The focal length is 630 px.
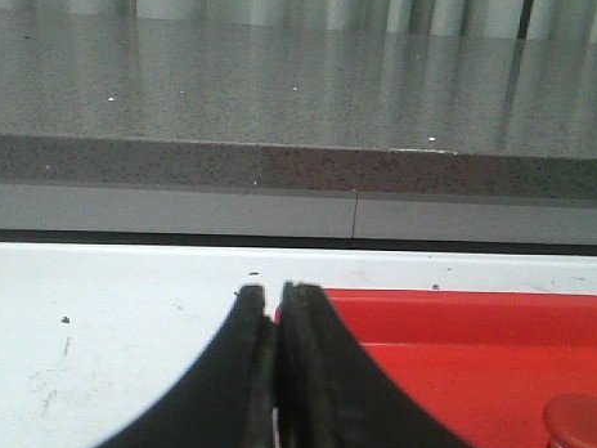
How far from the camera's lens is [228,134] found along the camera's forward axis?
0.529m

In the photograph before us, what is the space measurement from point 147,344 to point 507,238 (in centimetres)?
33.8

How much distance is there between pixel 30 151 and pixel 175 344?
206mm

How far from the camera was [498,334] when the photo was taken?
17.44 inches

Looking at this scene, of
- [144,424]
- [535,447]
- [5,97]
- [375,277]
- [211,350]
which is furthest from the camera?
[5,97]

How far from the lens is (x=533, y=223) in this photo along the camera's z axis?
576 millimetres

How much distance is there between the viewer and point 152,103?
0.598m

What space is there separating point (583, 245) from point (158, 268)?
384 mm

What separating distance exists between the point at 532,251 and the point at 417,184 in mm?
143

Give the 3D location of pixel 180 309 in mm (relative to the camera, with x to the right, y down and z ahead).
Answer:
(-86, 62, 462)

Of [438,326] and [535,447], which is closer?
[535,447]

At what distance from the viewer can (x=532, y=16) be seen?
1.133 m

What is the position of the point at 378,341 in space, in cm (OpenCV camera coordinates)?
(5.4, 8.0, 43.6)

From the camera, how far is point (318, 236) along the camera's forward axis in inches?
22.44

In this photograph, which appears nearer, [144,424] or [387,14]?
[144,424]

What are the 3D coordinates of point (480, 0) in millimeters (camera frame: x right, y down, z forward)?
(329, -404, 1133)

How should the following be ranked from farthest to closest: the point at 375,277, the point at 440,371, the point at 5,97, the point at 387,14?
the point at 387,14 → the point at 5,97 → the point at 375,277 → the point at 440,371

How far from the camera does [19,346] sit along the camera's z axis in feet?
1.353

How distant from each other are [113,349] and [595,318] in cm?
32.7

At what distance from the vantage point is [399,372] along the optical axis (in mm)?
411

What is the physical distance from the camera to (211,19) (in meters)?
1.114

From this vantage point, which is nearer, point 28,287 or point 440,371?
point 440,371

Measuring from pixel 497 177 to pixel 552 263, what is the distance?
0.097m
